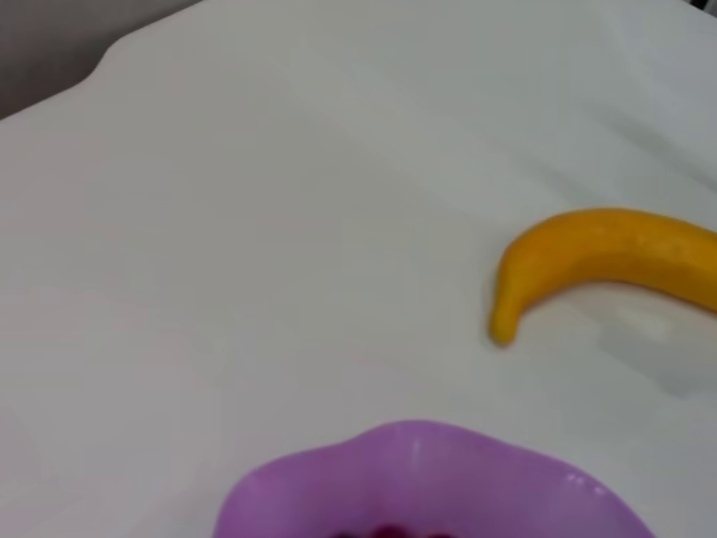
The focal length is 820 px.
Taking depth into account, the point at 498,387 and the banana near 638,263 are 11cm apart.
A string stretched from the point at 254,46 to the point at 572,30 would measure 24cm.
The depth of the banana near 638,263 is 45cm.
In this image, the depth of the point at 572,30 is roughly 62cm.
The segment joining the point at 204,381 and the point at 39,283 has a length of 11cm.
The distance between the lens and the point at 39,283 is 42cm.
